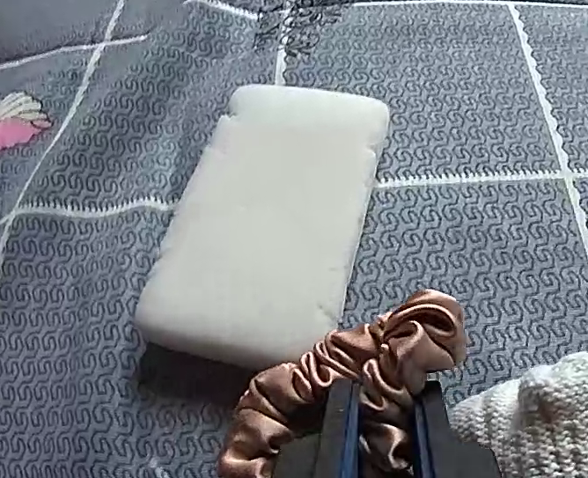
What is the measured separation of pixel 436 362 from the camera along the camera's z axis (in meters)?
0.10

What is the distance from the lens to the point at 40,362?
16.3 cm

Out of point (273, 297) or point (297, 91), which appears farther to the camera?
point (297, 91)

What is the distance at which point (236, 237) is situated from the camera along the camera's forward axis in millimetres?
157

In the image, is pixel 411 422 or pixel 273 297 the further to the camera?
pixel 273 297

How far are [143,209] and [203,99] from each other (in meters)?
0.06

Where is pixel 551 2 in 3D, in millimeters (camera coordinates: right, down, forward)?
(123, -119, 227)

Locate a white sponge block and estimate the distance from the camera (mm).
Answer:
(268,215), 159 mm

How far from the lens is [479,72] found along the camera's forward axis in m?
0.20

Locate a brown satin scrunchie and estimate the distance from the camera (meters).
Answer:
(360,371), 0.107 meters

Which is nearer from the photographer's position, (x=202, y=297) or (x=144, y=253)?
(x=202, y=297)

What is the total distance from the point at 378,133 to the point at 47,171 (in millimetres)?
131

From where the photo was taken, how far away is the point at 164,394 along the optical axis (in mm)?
151

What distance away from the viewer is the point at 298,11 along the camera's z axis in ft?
0.77

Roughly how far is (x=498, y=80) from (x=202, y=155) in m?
0.12

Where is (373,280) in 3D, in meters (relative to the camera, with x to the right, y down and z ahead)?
(0.024, 0.013, 0.163)

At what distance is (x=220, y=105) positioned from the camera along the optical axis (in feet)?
0.68

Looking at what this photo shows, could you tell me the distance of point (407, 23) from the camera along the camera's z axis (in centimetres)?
22.4

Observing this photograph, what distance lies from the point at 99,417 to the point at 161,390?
0.073ft
